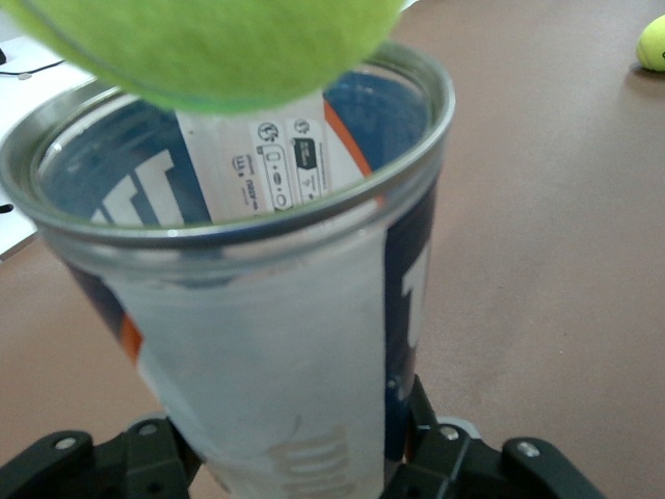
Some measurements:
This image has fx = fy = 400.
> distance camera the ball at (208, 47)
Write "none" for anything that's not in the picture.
0.074 meters
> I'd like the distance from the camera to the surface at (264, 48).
0.079 meters
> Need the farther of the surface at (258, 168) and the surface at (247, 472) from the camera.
the surface at (258, 168)
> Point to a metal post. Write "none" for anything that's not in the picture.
none
